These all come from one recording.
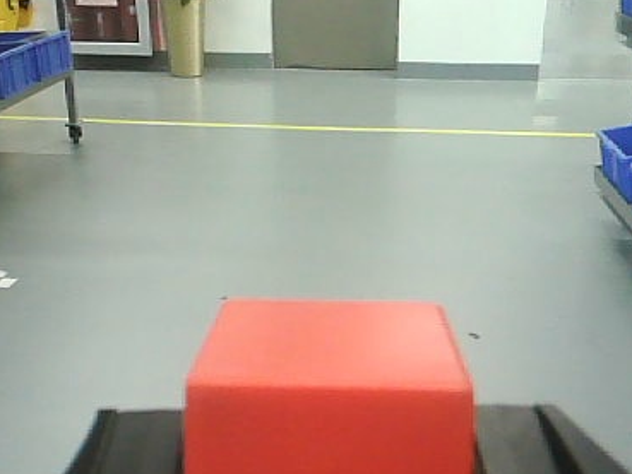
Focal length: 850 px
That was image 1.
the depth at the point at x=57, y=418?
1.88 metres
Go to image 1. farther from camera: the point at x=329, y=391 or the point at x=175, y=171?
the point at x=175, y=171
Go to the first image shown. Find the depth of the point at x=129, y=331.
2.25 metres
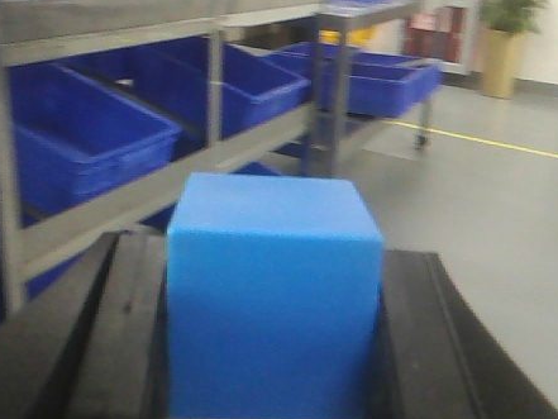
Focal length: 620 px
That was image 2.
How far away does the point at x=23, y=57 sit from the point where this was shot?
1.08 metres
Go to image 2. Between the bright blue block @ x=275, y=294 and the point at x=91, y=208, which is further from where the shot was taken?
the point at x=91, y=208
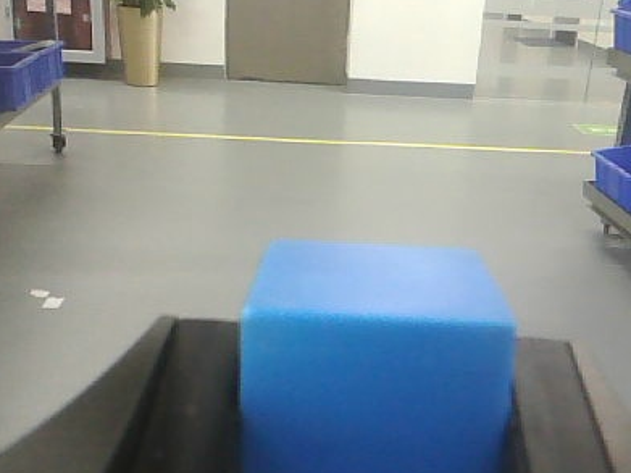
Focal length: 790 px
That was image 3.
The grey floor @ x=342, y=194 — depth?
3.41 metres
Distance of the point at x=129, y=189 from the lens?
3.35 metres
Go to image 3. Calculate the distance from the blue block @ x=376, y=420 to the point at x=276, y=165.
3.67 metres
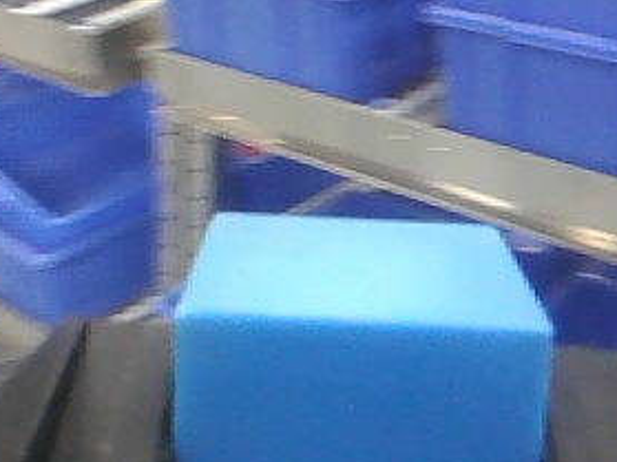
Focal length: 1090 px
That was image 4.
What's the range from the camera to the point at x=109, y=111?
2.17 metres
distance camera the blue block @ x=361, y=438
0.10 metres
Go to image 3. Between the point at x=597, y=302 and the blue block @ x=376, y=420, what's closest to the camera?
the blue block @ x=376, y=420
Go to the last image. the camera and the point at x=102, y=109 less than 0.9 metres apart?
no
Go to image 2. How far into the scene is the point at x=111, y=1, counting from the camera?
1.24 metres
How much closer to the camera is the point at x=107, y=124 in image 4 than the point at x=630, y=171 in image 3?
0.67 metres
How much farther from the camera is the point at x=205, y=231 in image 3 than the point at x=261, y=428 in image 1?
2.85 metres
